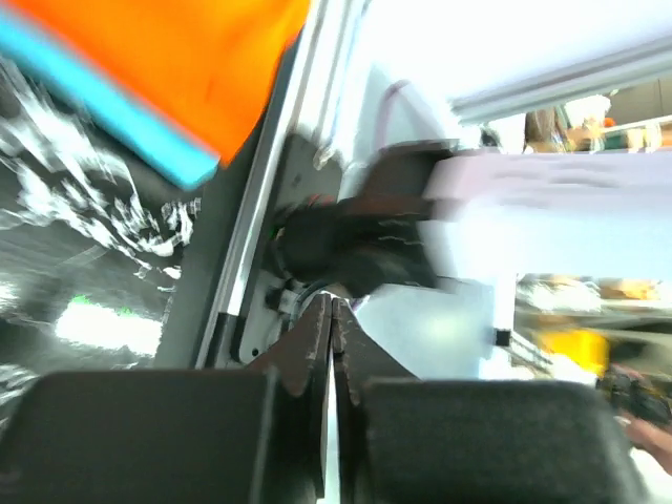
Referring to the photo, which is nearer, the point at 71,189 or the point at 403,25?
the point at 71,189

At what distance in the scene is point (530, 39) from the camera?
1.573ft

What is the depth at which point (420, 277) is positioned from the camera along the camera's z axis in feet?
0.807

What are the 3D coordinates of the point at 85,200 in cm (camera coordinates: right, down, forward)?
(-14.7, -3.3, 23.7)

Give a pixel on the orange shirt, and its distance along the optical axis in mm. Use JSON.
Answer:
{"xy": [190, 54], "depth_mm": 237}

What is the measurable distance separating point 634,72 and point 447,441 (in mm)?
580

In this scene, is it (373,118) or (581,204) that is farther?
(373,118)

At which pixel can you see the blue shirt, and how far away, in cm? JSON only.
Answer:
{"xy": [117, 117], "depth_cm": 23.3}

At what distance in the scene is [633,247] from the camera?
17.7 centimetres

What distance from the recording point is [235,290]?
306mm

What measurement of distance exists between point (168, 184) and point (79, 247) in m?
0.070

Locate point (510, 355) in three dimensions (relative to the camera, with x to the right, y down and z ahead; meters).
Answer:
(0.304, 0.175, 0.715)

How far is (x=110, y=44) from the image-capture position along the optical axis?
0.688ft

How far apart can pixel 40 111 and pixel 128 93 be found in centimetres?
4.8

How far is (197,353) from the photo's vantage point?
0.931 ft

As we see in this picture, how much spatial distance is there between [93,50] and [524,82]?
0.510 metres

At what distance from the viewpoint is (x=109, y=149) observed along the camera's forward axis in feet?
0.816

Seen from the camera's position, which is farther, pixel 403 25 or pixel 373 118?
pixel 403 25

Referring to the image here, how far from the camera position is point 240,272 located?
1.019 feet
